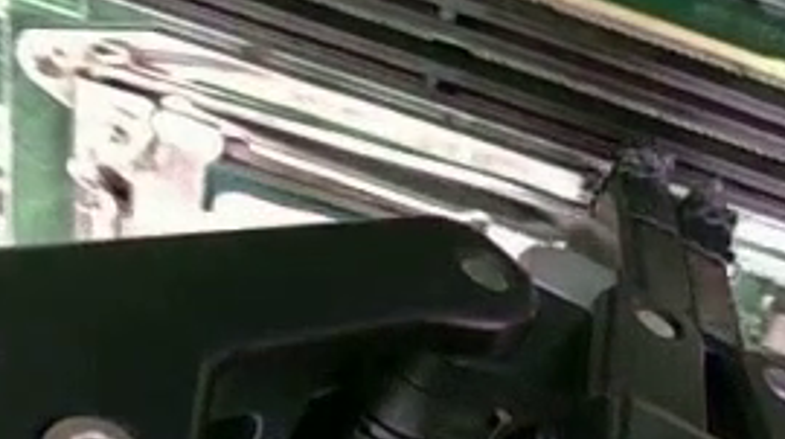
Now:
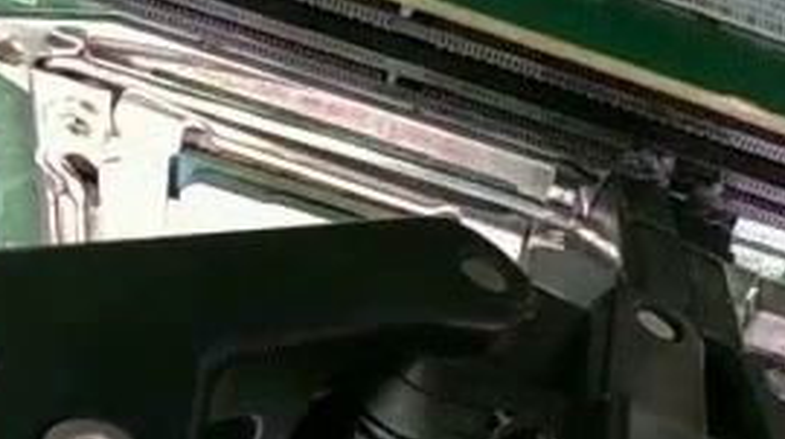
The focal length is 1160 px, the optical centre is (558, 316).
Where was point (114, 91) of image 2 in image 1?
[156, 100]
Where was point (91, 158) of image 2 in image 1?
[124, 172]
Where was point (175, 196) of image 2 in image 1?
[208, 207]
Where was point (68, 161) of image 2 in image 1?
[102, 174]
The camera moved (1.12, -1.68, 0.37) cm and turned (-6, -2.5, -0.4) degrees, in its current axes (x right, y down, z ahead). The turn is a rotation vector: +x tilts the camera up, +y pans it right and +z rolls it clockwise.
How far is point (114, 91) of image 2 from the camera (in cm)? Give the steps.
In image 1: (156, 100)
Lens distortion: small
With the camera's turn undone = (156, 100) rotated by (6, 2.5, 0.4) degrees = (204, -27)
Shift in y = -27 - 91 = -118 px
Pixels from centre = -27 - 316 = -343 px
Depth = (focal length * move down - pixels from centre * move ahead) / shift = (1160 * (-1.68) - (-343) * 0.37) / (-118) = (-1948.8 - (-126.91)) / (-118) = -1821.89 / (-118) = 15.4 cm
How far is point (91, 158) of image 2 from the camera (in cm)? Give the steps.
In image 1: (124, 172)
Lens distortion: small
With the camera's turn undone = (124, 172) rotated by (6, 2.5, 0.4) degrees = (175, 47)
Shift in y = 47 - 158 = -111 px
Pixels from centre = 47 - 316 = -269 px
Depth = (focal length * move down - pixels from centre * move ahead) / shift = (1160 * (-1.68) - (-269) * 0.37) / (-111) = (-1948.8 - (-99.53)) / (-111) = -1849.27 / (-111) = 16.7 cm
